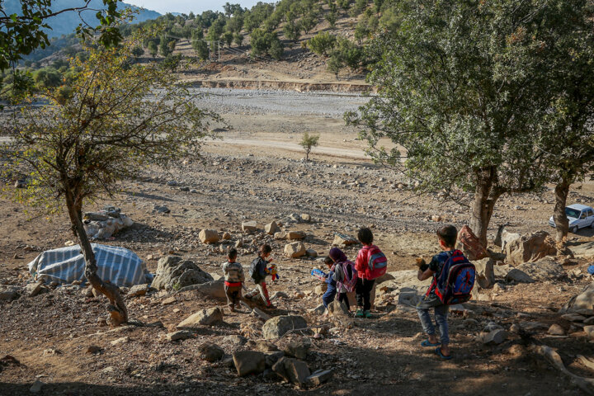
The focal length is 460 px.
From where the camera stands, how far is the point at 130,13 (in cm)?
755

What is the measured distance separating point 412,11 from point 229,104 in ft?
157

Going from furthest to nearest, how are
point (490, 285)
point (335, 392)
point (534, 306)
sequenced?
1. point (490, 285)
2. point (534, 306)
3. point (335, 392)

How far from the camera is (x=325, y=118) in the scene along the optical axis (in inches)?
1838

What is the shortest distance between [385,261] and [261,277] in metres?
2.21

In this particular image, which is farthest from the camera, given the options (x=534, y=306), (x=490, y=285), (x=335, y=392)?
(x=490, y=285)

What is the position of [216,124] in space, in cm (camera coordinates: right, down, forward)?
(-759, -697, 4328)

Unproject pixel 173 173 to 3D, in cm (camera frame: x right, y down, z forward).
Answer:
(-684, -135, 2544)

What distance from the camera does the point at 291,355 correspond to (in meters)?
5.74

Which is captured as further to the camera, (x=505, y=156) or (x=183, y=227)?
(x=183, y=227)

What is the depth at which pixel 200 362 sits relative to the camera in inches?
226

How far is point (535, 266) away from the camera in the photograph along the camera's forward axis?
9.48 metres

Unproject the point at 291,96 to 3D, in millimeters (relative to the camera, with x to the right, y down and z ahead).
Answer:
(-737, -13885, 63031)

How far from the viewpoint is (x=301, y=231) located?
53.8 ft

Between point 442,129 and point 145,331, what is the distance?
8175 millimetres

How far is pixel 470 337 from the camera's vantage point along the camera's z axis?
6.09 metres

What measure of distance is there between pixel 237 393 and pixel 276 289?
5601 mm

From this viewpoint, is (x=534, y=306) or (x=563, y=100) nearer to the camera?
(x=534, y=306)

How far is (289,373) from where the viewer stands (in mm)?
5281

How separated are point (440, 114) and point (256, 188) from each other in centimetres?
1361

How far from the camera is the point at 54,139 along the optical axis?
7.29 m

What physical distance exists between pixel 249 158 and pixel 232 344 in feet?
76.4
